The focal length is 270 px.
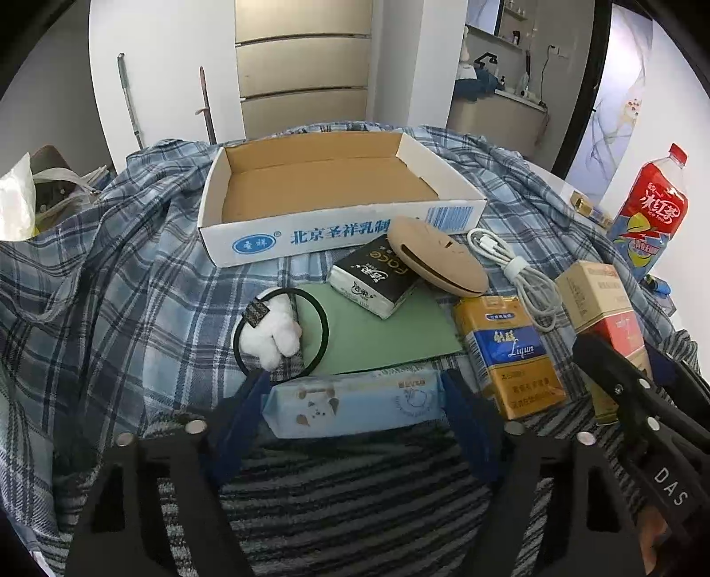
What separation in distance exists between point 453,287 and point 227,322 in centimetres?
14.8

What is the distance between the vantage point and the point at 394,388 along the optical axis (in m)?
0.106

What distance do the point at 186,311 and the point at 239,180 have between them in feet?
0.613

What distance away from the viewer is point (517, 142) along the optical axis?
1322 mm

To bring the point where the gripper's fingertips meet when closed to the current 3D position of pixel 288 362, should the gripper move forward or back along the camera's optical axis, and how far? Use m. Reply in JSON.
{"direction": "forward", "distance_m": 0.024}

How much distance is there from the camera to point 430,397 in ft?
0.350

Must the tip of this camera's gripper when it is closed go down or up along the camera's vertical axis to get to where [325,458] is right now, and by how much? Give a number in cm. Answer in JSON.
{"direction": "down", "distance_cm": 3.2}

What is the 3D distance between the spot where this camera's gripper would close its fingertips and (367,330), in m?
0.038

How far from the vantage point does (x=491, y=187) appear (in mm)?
315

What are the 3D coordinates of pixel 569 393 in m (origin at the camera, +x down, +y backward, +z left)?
(0.069, -0.145, -0.158)

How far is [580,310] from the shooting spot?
0.350ft

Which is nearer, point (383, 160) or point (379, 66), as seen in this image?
point (383, 160)

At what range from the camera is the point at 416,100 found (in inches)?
40.93

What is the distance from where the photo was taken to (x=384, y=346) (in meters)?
0.158

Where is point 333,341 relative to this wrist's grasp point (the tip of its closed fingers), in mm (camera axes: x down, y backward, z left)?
(-10, -27, 13)

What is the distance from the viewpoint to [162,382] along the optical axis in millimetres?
128

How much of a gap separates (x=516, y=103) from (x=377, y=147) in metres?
1.495

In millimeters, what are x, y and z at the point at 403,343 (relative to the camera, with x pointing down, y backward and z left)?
(26, -161, -29)

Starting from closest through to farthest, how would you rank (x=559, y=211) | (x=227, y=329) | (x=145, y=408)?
(x=145, y=408) < (x=227, y=329) < (x=559, y=211)

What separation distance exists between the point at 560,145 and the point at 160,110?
256.4cm

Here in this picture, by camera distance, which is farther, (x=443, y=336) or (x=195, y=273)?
(x=195, y=273)

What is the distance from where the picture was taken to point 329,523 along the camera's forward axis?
0.081 m

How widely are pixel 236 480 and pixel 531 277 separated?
243 millimetres

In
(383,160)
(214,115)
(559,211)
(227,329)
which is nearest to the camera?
(227,329)

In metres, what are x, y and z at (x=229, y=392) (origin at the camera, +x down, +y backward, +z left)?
(0.053, -0.139, 0.072)

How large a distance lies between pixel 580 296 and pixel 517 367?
57 millimetres
